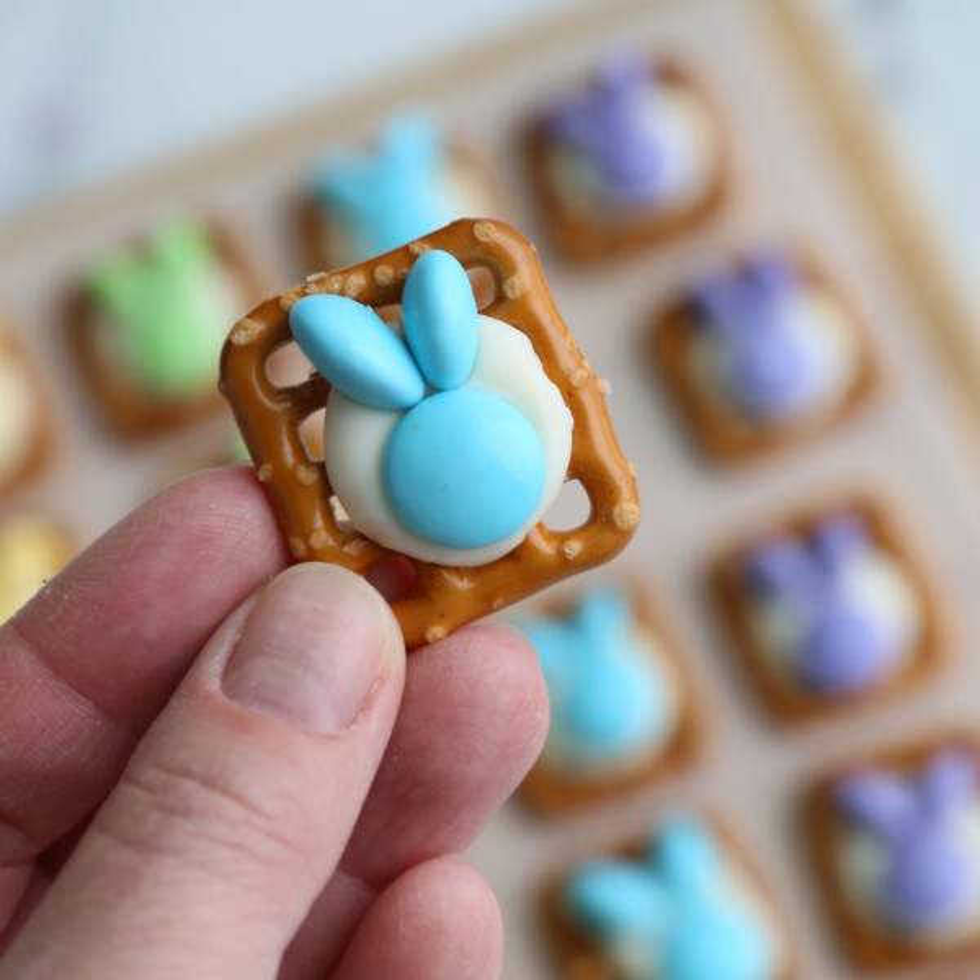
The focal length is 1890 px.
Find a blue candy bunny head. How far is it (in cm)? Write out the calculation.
Pixel: (430, 417)
Edges: (338, 296), (505, 547)
Size in the image = sqrt((505 - 338)^2 + (547 - 296)^2) = 301 px
Actual size ≈ 2.6 cm
Depth = focal length * actual size / size in the image = 1890 * 2.6 / 301 = 16.3 cm
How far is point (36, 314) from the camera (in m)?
0.280
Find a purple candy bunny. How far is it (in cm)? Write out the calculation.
Pixel: (827, 606)
Edges: (796, 538), (864, 688)
Size in the image = sqrt((864 - 796)^2 + (688 - 538)^2) = 165 px
Actual size ≈ 2.3 cm
Depth = focal length * actual size / size in the image = 1890 * 2.3 / 165 = 26.3 cm
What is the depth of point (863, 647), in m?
0.264
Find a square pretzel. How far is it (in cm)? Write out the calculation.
Pixel: (309, 396)
Edges: (240, 320), (619, 549)
Size in the image = sqrt((619 - 240)^2 + (549 - 320)^2) = 443 px
Actual size ≈ 3.9 cm
Depth = focal length * actual size / size in the image = 1890 * 3.9 / 443 = 16.6 cm
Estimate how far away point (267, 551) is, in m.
0.174
